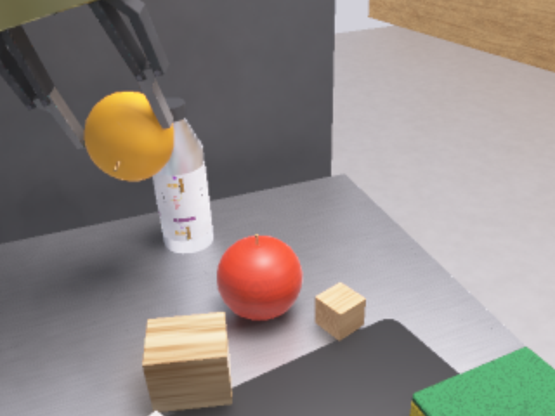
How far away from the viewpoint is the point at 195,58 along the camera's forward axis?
0.64m

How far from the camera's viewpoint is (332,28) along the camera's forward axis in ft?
2.24

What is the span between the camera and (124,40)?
1.292ft

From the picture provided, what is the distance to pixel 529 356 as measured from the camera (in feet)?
1.29
